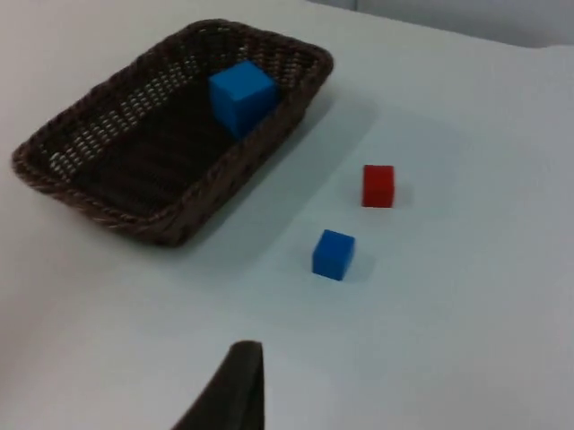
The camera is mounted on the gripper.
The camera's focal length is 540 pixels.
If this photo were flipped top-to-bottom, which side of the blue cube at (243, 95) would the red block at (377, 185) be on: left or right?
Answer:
Right
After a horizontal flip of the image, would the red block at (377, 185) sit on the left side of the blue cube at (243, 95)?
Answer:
Yes
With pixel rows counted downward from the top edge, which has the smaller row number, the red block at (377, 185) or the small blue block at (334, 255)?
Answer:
The red block
